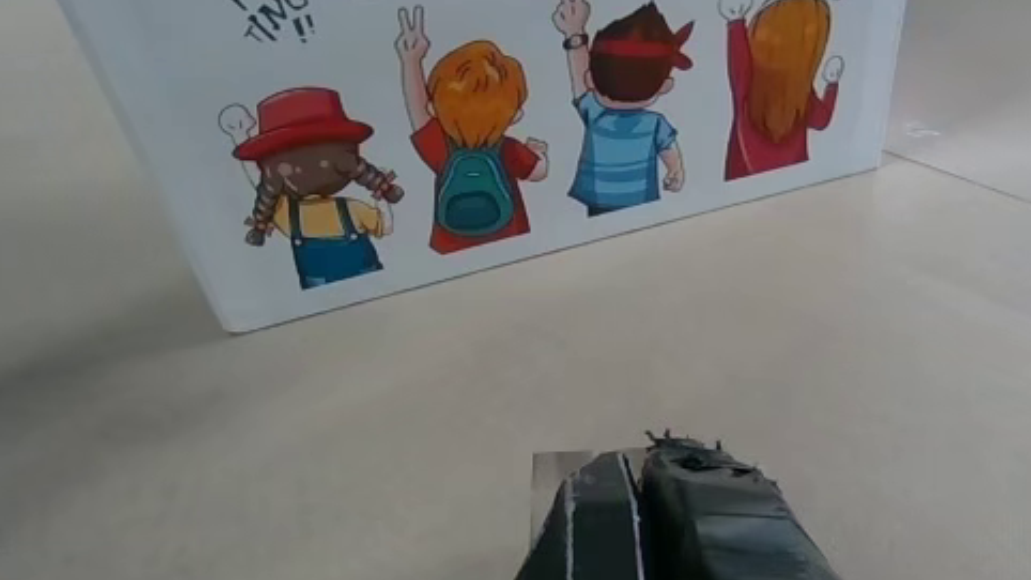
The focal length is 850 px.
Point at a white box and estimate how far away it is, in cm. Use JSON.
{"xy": [520, 33], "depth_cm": 17.2}
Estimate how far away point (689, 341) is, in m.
0.181
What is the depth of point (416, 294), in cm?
20.4
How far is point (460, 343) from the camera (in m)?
0.189
